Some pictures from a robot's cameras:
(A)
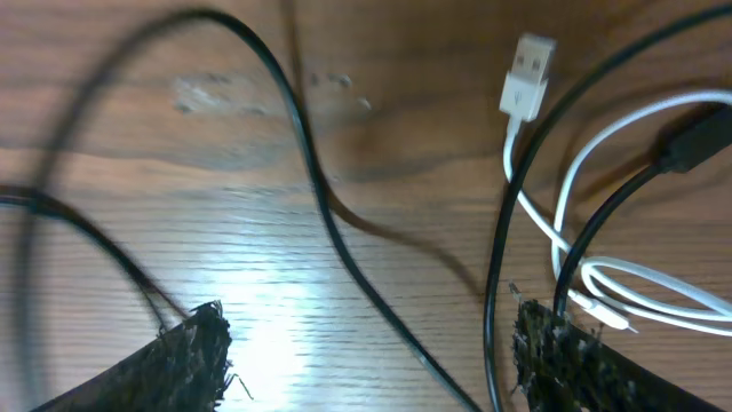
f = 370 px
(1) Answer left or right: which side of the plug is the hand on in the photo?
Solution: Left.
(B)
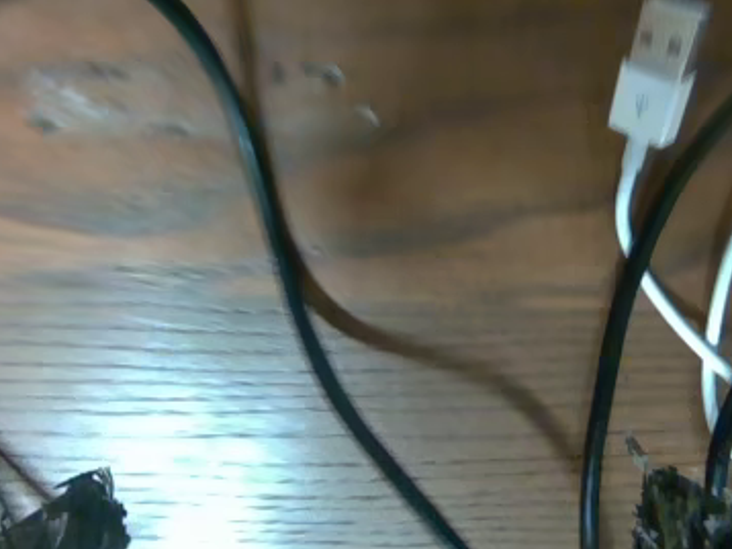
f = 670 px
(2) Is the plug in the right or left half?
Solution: Right.
